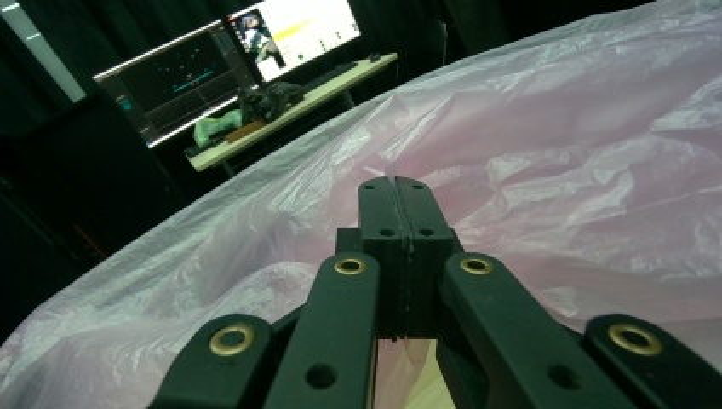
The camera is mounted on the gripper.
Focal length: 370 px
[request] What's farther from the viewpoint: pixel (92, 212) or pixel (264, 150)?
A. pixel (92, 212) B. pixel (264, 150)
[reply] B. pixel (264, 150)
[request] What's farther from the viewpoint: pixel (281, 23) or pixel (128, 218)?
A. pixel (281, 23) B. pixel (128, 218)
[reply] A. pixel (281, 23)
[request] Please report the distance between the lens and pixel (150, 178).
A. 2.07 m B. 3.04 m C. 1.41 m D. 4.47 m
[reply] C. 1.41 m
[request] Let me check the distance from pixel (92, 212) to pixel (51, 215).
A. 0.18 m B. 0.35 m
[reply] A. 0.18 m
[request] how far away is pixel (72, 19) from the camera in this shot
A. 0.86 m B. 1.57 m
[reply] B. 1.57 m
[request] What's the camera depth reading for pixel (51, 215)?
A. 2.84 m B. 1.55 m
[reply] B. 1.55 m
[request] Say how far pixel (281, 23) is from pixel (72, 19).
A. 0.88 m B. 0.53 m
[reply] A. 0.88 m
